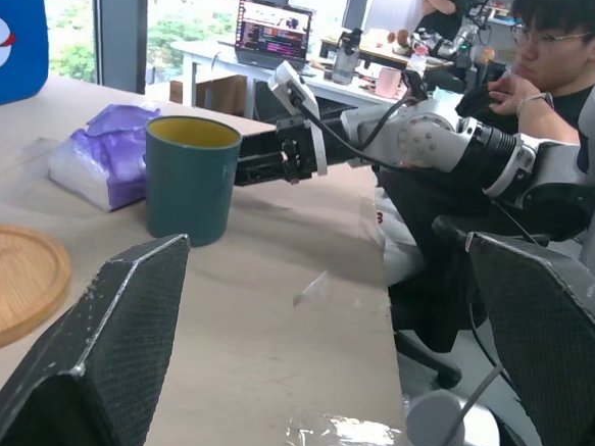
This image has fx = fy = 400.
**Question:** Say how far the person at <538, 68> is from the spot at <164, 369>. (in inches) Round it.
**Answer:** About 39 inches.

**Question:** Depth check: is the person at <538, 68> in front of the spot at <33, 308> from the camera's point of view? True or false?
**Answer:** False.

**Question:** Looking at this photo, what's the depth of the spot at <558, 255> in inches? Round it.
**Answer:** Around 3 inches.

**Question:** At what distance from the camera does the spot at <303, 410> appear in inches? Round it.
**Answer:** Roughly 9 inches from the viewpoint.

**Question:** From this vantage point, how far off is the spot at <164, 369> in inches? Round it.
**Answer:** It's 3 inches away.

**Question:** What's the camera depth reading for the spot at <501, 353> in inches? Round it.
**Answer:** Roughly 3 inches from the viewpoint.

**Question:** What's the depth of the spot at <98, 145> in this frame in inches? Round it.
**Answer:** About 15 inches.

